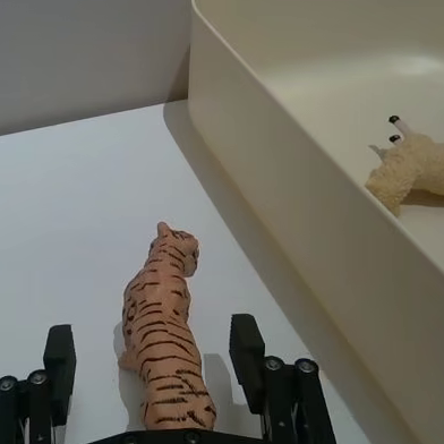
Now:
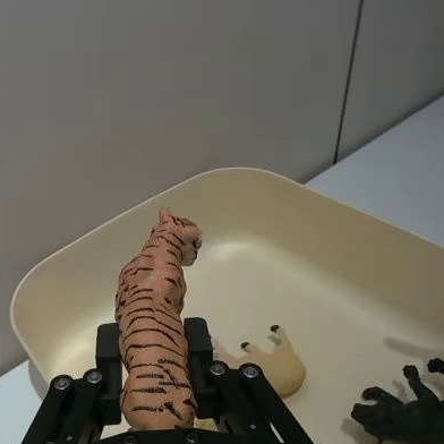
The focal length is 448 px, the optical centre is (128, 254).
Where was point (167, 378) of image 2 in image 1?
moved
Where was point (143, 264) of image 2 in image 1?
moved
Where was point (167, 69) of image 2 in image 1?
out of view
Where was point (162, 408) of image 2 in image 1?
moved
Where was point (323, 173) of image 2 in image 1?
out of view
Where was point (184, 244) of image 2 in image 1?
moved
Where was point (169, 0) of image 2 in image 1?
out of view
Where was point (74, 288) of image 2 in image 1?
[264, 34]
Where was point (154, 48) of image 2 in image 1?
out of view
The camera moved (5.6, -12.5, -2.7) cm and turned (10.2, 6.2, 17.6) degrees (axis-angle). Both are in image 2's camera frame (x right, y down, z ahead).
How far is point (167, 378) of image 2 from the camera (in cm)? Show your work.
In image 1: it moved, so can't triangulate
Depth by eye ≈ 14.7 cm
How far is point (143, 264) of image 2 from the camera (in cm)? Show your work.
In image 1: it moved, so can't triangulate
Depth by eye ≈ 17.2 cm
